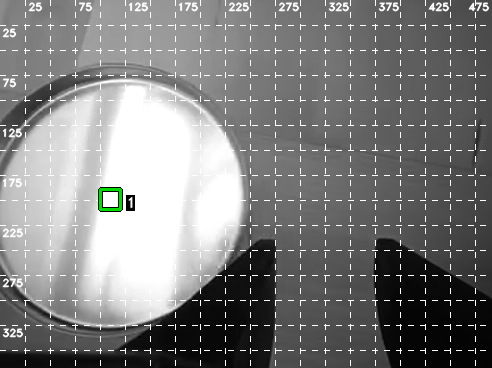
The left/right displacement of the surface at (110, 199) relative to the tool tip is 5.2 cm left.
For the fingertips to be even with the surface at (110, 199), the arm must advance 1.1 cm.
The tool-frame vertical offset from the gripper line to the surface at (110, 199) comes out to 1.0 cm up.
